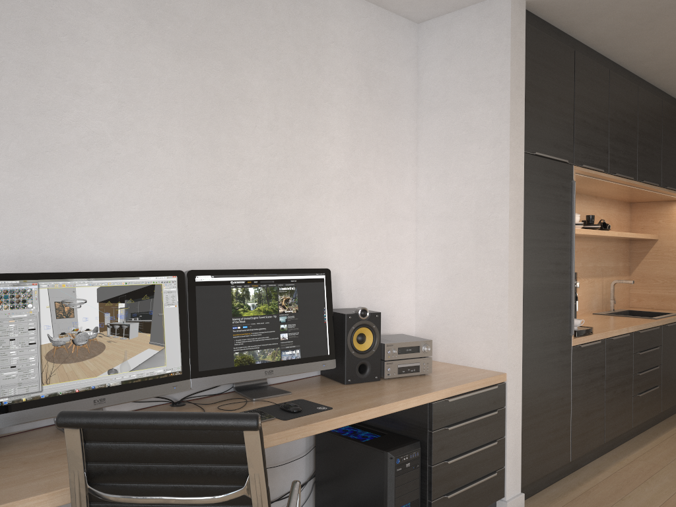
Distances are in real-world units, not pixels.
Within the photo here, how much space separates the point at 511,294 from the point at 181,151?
1.77 meters

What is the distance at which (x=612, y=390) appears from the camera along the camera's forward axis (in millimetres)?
3957

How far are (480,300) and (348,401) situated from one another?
3.50 ft

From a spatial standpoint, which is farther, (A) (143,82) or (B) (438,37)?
(B) (438,37)

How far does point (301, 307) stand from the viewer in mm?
2609

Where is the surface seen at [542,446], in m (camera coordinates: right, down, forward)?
(1.15, 1.08, 3.27)

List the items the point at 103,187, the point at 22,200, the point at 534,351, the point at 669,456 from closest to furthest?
the point at 22,200, the point at 103,187, the point at 534,351, the point at 669,456

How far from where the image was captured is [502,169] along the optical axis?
119 inches

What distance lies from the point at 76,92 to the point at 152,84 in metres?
0.30

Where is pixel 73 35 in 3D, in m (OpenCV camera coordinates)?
(-0.94, -0.77, 2.07)

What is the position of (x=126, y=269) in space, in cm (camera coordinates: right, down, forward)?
(-80, 6, 221)

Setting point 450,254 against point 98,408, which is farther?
point 450,254

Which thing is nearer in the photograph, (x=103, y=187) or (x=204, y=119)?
(x=103, y=187)

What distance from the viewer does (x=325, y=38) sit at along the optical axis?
291 centimetres

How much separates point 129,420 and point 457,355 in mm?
2218

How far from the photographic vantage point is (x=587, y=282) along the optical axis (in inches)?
200

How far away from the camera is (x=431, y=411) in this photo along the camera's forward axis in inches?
101

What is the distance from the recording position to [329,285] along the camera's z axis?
2.72 m

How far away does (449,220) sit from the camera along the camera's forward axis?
10.7 ft

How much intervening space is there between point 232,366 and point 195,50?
1.30 meters

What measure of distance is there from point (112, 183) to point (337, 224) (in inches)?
45.7

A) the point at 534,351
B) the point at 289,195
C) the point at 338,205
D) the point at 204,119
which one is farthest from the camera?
the point at 534,351

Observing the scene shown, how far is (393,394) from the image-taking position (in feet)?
8.27
